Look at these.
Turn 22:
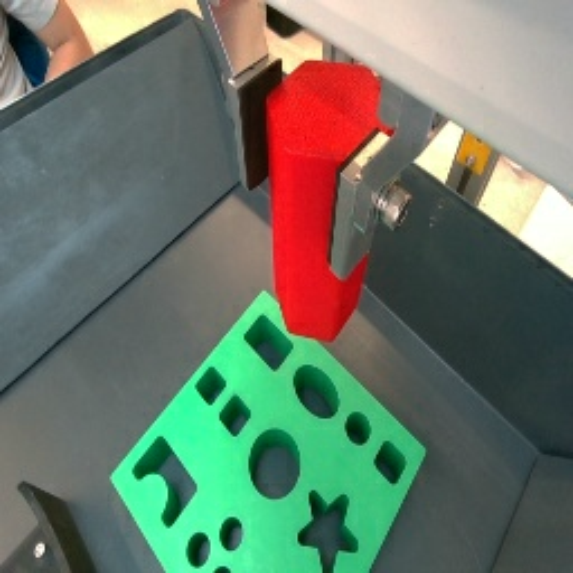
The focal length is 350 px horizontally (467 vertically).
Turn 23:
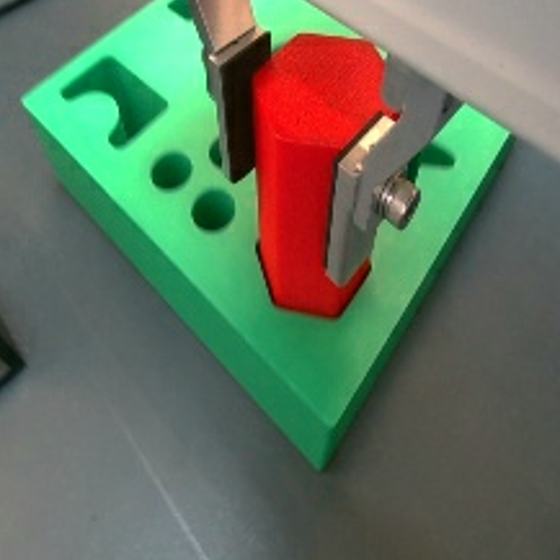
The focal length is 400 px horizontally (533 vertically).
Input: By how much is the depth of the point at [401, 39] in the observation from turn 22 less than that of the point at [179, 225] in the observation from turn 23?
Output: 0.121 m
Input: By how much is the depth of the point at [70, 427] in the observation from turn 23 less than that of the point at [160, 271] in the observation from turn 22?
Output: 0.322 m
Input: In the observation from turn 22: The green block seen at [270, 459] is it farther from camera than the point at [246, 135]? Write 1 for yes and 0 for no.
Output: 1
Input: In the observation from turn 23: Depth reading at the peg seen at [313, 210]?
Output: 0.137 m
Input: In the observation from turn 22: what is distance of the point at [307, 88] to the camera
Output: 0.141 m
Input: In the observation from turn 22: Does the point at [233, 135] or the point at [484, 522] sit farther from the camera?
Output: the point at [233, 135]
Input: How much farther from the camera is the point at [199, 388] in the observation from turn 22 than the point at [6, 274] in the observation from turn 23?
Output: 0.162 m
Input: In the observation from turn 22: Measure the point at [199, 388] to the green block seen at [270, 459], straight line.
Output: 0.101 m
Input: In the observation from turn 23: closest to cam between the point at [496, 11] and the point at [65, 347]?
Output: the point at [496, 11]
